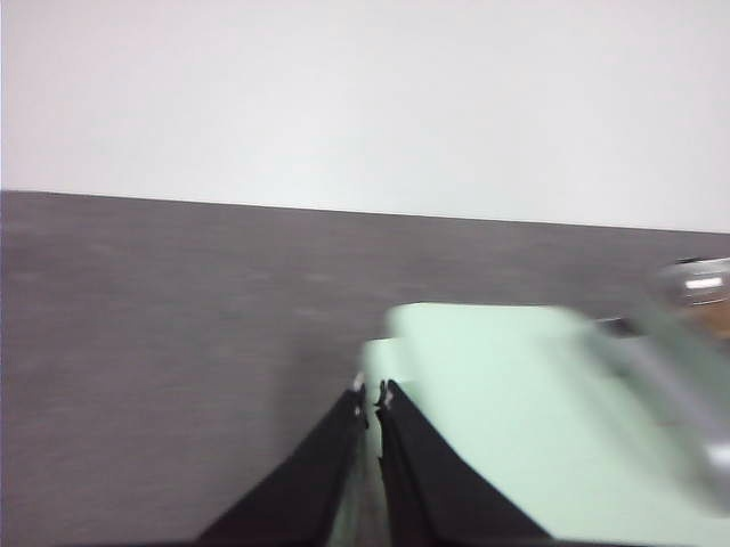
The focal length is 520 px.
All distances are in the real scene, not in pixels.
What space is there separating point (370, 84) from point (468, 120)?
15.5cm

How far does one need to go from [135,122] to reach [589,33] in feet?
2.082

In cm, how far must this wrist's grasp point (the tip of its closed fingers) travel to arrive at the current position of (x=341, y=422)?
2.6

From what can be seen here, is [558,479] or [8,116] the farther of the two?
[8,116]

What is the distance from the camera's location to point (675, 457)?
29.3 cm

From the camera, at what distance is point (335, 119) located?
2.377 ft

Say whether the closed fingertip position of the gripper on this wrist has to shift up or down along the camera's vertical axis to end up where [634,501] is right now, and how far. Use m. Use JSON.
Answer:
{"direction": "down", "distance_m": 0.090}

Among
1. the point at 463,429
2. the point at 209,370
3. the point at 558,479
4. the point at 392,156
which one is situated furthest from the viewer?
the point at 392,156

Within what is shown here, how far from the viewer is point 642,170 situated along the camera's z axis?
0.852 meters

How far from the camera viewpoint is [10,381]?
41.2 centimetres

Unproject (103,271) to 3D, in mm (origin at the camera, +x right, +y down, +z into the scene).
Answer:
(-290, -2, 558)

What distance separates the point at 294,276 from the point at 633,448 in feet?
1.297

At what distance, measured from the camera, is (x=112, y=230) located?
63.8cm

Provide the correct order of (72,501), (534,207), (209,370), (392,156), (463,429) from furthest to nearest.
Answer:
(534,207), (392,156), (209,370), (72,501), (463,429)

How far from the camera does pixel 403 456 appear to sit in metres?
0.088

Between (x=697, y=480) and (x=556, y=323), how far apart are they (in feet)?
0.525

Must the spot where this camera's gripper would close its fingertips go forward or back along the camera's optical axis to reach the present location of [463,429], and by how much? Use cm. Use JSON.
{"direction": "forward", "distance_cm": 18.5}

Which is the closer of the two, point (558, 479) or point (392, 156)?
point (558, 479)

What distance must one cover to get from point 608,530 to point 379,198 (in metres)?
0.599

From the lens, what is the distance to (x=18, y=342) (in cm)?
45.0

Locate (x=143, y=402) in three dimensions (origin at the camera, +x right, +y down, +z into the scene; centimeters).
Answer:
(-18.2, 10.2, 41.1)

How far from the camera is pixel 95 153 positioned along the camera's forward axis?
0.694m

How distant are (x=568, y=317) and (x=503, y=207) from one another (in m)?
0.439

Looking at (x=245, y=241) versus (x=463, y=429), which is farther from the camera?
(x=245, y=241)

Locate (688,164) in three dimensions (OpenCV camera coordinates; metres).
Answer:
(0.520, -0.181, 0.861)

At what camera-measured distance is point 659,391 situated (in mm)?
300

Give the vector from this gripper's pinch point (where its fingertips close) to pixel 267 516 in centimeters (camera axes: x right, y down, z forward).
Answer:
(-1.6, 0.4, -5.1)
